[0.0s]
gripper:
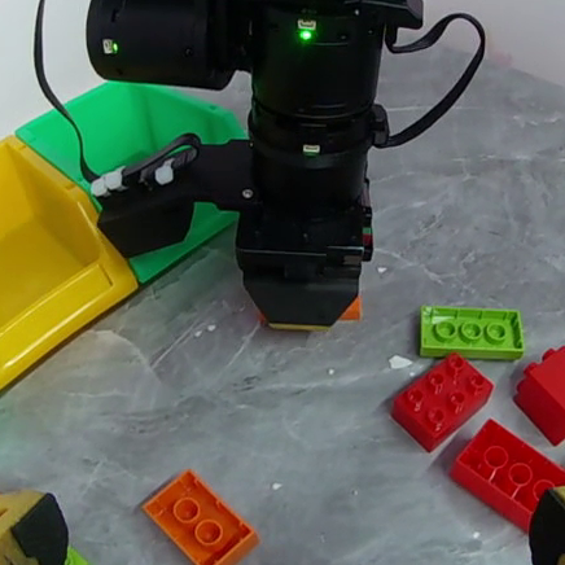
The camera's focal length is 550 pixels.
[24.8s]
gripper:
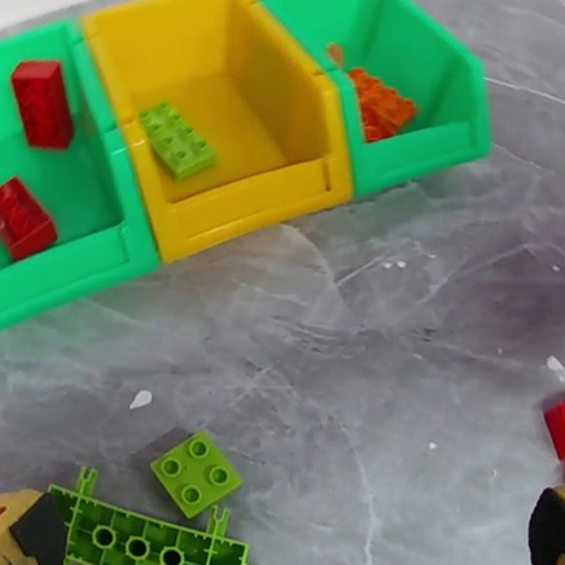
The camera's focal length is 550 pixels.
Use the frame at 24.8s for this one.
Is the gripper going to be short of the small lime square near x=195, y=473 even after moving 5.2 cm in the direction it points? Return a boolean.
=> True
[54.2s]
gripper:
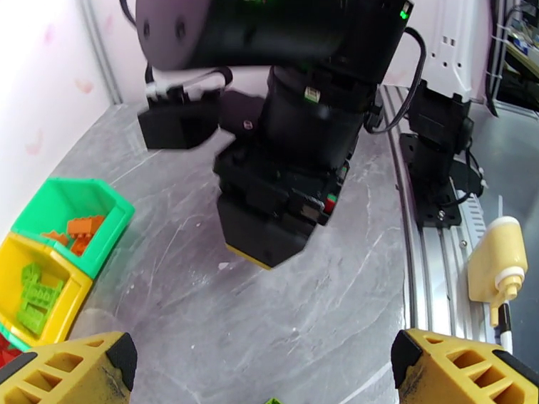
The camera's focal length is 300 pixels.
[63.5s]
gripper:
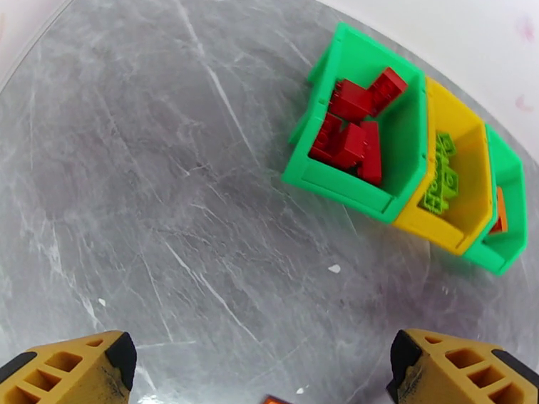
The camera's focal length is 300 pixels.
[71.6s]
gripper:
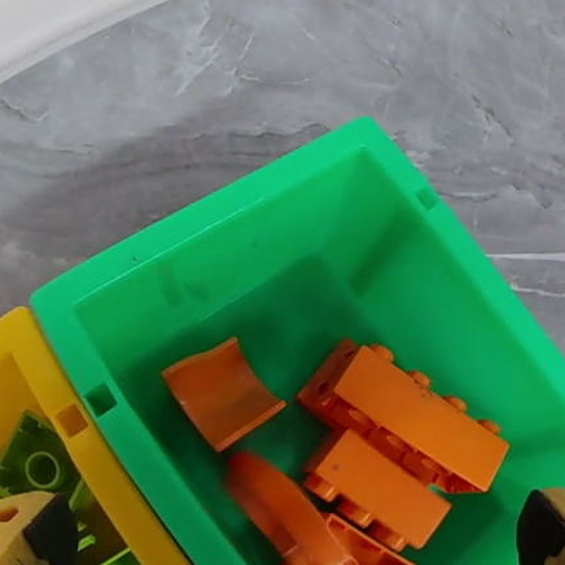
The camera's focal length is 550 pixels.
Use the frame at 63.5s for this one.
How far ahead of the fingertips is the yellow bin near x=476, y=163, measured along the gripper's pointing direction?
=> 23.5 cm along the approach axis.
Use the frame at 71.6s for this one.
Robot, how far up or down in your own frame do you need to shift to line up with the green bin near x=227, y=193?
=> Moving 3.0 cm up aligns it.
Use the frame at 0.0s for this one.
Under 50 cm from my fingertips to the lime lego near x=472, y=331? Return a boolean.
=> True
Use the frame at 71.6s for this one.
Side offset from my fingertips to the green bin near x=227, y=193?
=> Should be 2.3 cm to the left.
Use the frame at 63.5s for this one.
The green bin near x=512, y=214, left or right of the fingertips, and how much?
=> 37.0 cm to the right.
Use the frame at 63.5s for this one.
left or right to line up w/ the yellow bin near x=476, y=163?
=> Right, as far as I can tell.
